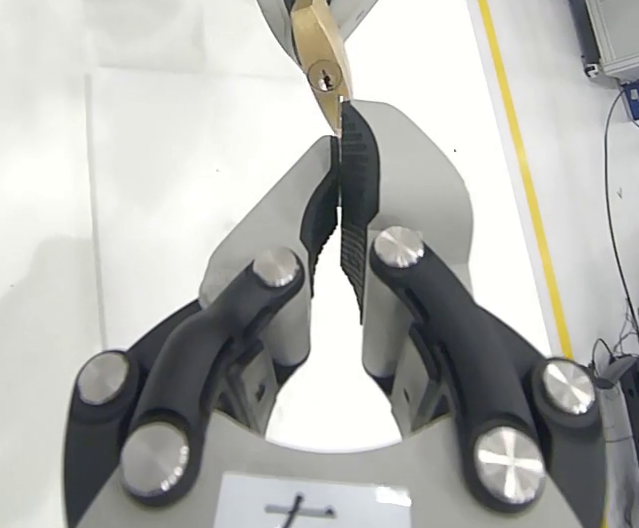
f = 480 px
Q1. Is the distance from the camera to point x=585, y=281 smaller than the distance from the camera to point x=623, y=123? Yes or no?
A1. yes

